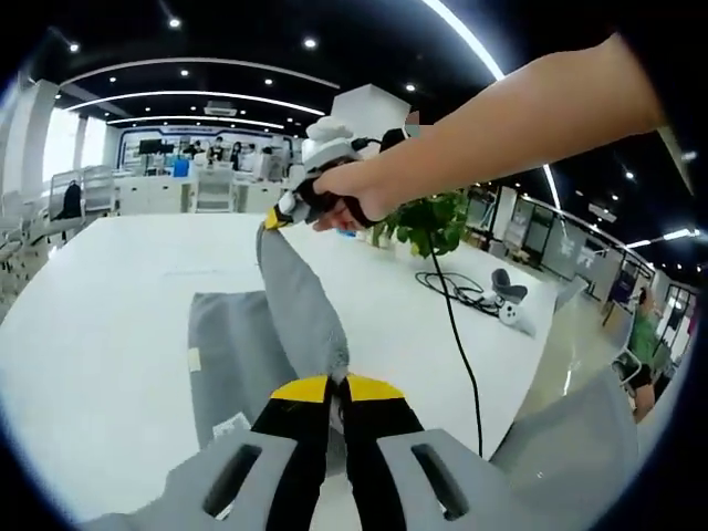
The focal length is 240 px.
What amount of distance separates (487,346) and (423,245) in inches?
15.52

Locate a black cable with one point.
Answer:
(455, 332)

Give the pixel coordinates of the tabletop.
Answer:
(101, 299)

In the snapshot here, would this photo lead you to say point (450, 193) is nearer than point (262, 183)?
Yes

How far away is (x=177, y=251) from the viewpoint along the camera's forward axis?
513mm

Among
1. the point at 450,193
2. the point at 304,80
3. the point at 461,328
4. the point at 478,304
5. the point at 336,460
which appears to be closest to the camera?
the point at 336,460

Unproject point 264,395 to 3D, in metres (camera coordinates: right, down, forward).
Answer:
(-0.096, 0.147, 0.235)

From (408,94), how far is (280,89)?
2630mm

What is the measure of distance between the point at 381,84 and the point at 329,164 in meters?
4.026

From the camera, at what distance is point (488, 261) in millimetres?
1287

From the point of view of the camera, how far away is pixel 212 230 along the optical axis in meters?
0.723

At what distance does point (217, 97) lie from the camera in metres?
3.988

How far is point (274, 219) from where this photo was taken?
1.117 feet

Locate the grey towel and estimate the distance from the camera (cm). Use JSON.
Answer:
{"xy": [237, 355], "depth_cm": 28.0}

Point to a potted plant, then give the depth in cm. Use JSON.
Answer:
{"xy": [427, 221], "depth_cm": 71.9}

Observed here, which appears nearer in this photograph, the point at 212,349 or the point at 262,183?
the point at 212,349

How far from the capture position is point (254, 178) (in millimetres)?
2785

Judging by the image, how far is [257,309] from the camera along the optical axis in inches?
15.37

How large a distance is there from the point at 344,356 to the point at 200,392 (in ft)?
0.669

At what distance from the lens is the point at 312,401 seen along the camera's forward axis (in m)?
0.082

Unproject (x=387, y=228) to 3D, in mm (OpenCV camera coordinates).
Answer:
(142, -144, 803)
